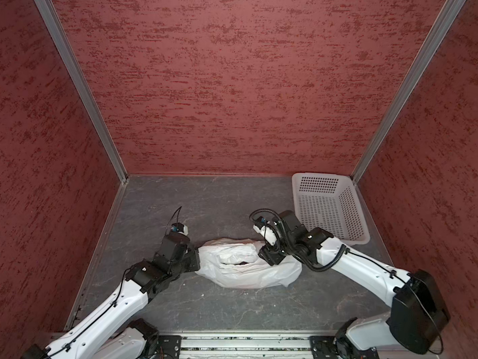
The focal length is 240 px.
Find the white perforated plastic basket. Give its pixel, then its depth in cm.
(333, 200), 114.4 cm
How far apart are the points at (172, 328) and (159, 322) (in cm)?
5.0
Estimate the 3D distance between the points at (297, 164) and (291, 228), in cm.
64.2
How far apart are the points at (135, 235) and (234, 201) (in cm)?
45.5
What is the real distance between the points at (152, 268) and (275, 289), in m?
0.493
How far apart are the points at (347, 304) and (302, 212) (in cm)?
40.5
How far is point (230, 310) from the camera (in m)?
0.833
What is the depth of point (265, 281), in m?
0.802
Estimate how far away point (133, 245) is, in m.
0.988
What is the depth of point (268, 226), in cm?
76.3
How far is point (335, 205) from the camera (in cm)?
112.3
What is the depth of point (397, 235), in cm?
98.0
